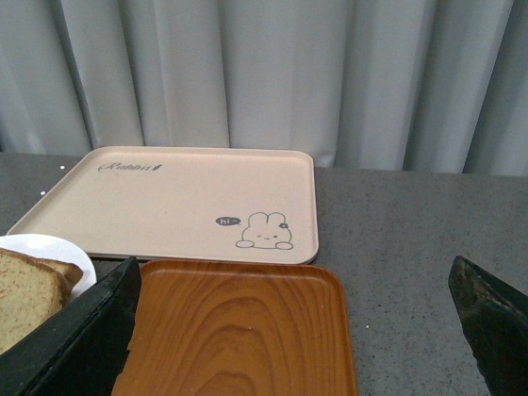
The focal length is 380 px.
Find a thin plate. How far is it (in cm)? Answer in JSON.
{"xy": [146, 203], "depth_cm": 53.1}
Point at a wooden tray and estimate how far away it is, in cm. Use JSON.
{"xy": [228, 332], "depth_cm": 34.9}
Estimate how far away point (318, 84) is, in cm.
55.9
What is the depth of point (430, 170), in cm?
63.7
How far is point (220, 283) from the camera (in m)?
0.400
